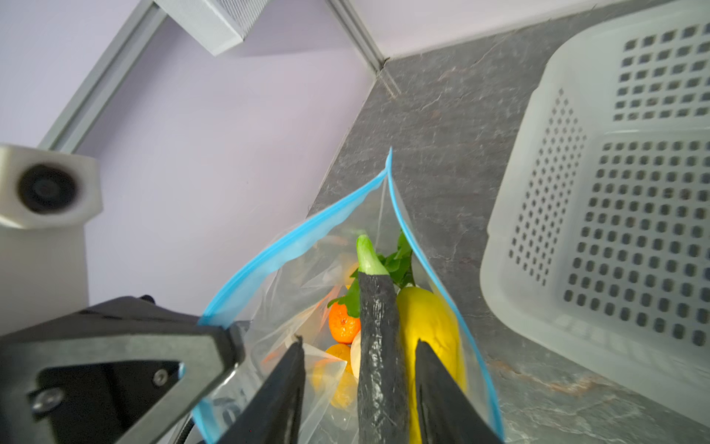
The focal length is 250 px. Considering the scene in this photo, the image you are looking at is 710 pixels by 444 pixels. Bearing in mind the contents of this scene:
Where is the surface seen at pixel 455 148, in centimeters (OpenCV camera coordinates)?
(15.4, -9.7, 39.7)

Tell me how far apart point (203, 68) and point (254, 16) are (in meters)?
0.174

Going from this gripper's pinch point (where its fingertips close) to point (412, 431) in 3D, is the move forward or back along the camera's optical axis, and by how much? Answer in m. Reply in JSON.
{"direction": "forward", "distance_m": 0.033}

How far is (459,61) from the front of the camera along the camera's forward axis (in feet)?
1.548

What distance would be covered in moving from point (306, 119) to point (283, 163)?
0.372 ft

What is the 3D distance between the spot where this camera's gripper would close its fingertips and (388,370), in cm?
4.8

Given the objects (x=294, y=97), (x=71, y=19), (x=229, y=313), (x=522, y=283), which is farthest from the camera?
(x=294, y=97)

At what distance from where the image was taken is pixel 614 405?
20.2 centimetres

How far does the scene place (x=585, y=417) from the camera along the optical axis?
208 mm

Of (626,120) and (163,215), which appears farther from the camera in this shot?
(163,215)

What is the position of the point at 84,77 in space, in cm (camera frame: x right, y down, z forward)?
(-40.0, -18.4, 36.2)

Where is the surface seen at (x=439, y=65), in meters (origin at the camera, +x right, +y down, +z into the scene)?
(0.162, -0.280, 0.504)

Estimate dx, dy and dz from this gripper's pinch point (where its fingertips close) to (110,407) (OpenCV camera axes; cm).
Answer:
(-10.0, 2.4, 0.7)

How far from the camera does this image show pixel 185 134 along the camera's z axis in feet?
1.506

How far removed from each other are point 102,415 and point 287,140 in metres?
0.537

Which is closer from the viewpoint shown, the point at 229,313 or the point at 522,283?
the point at 229,313

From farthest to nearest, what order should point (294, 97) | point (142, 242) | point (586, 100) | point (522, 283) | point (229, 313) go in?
point (294, 97), point (142, 242), point (586, 100), point (522, 283), point (229, 313)

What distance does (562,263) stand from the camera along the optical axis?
0.845ft

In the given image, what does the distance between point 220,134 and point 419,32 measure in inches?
18.58

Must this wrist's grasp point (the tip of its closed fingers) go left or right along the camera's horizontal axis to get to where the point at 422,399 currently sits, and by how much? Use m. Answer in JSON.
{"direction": "right", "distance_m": 0.022}

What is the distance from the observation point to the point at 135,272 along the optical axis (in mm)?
458

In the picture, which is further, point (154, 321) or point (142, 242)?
point (142, 242)

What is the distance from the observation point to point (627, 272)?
225mm

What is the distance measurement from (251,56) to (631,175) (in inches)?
23.94

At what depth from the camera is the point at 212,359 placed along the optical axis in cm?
9.1

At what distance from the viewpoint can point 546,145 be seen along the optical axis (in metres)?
0.235

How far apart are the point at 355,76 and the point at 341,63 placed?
0.165 ft
